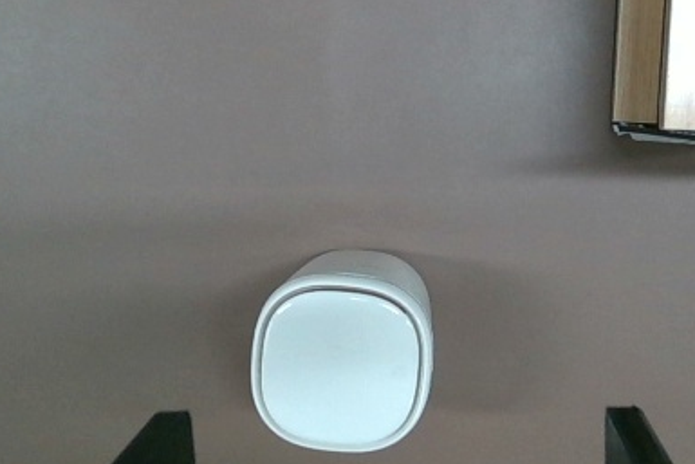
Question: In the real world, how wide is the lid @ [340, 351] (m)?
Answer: Around 0.123 meters

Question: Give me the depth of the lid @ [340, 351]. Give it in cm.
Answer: Around 51.3 centimeters

